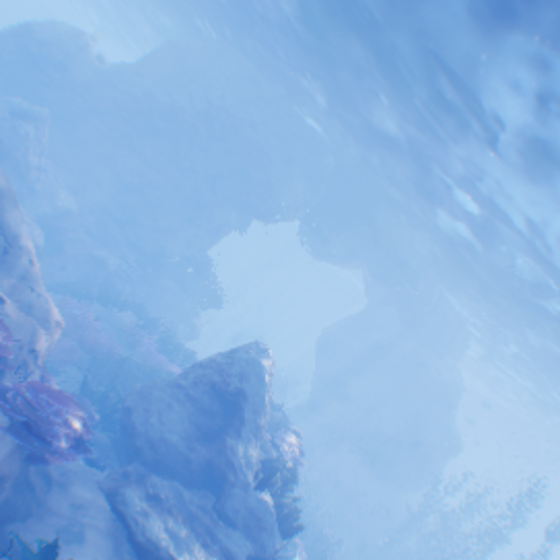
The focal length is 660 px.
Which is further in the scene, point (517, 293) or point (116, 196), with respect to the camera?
point (116, 196)

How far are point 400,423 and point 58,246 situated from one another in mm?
21135

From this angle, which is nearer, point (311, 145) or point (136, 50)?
point (311, 145)

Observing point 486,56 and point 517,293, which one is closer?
point 486,56

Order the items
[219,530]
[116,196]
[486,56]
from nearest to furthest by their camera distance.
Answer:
[219,530]
[486,56]
[116,196]

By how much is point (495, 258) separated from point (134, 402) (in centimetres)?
1596

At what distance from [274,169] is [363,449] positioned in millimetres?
16492

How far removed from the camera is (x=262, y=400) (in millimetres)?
14406

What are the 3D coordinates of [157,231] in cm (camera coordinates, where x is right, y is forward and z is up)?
(-554, 2972, 205)

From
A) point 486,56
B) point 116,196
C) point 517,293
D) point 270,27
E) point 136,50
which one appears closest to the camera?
point 486,56

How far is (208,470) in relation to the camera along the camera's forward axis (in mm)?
13589

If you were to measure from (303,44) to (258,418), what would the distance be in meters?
13.8

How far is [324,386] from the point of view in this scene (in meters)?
38.4

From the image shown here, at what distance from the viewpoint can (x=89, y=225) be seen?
2789 centimetres

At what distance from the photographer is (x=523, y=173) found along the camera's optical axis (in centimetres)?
1786

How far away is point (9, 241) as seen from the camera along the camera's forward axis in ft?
43.7

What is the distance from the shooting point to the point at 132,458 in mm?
13102

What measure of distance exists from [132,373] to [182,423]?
6.48 metres

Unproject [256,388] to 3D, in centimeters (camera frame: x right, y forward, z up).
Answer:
(-54, 1443, -244)

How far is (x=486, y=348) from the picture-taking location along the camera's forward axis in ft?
129

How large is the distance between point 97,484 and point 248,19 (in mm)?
19177

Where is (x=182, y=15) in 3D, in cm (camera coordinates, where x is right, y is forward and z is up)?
(-467, 3202, 1234)

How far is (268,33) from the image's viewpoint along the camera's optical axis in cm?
2467
